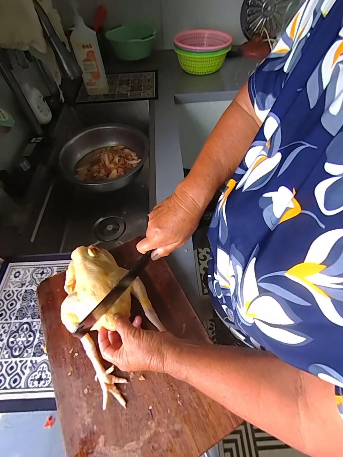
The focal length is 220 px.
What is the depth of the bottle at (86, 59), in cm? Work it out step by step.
Opposite edges: (75, 13), (96, 95)
True span ≈ 34.8 cm
Apparent span = √((96 - 75)² + (95 - 13)²) = 85 px
Distance from the camera = focal length × true span / apparent span = 220 × 34.8 / 85 = 90.1 cm
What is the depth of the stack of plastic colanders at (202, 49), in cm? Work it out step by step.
Opposite edges: (173, 46), (231, 46)
True span ≈ 28.3 cm
Apparent span = 231 - 173 = 58 px
Distance from the camera = focal length × true span / apparent span = 220 × 28.3 / 58 = 107.3 cm
